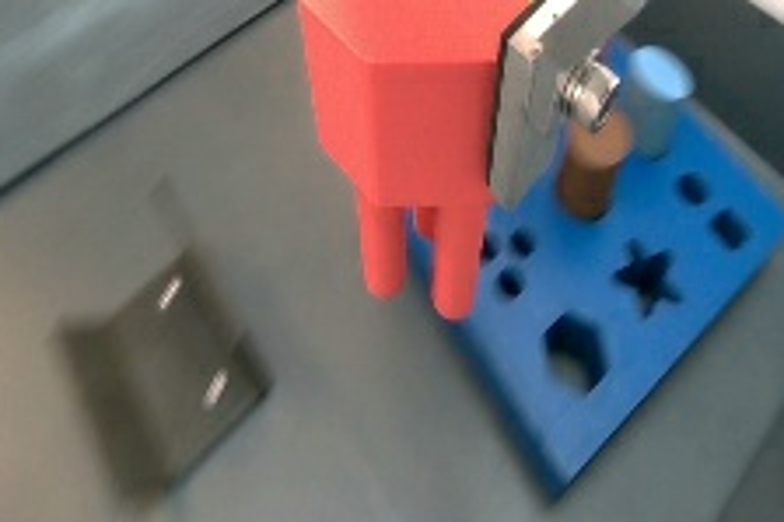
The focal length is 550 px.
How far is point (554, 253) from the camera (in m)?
0.388
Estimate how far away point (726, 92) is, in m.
0.480
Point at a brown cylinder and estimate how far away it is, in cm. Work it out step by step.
Position in the image: (589, 166)
Endpoints: (566, 154), (612, 170)
Apparent size = √((612 − 566)² + (170 − 154)²) = 49 px
Physical size ≈ 3.1 cm
Depth = focal length × physical size / apparent size = 550 × 3.1 / 49 = 34.8 cm
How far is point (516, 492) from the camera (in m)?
0.369
